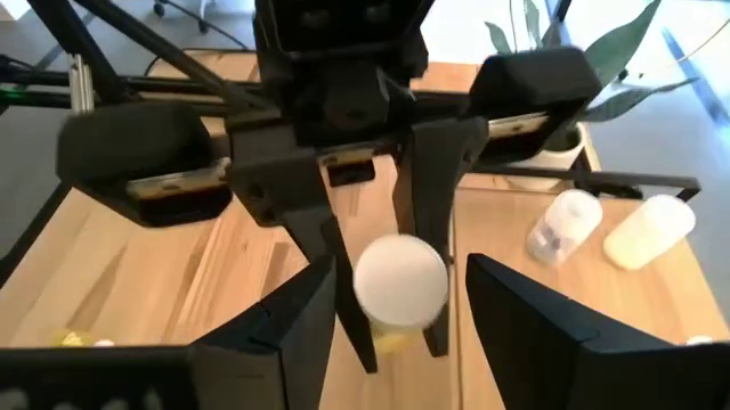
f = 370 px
**With the photo rotated by two full turns, is the white bottle seen at (659, 222) to the left or right of the white cap seen at (402, 277)?**
right

**If the white bottle seen at (659, 222) and the white cap seen at (402, 277) traded places, would the white bottle seen at (659, 222) end up to the left or right of the white cap seen at (402, 277)?**
left

**Suppose scene points in front of the lens get negative z values. Which object's z is the minimum of the two, the white bottle seen at (659, 222) or the white cap seen at (402, 277)?**
the white bottle

**With depth measured from the camera, does `depth(the white bottle seen at (659, 222)) < depth(the white cap seen at (402, 277))` hold?**
no

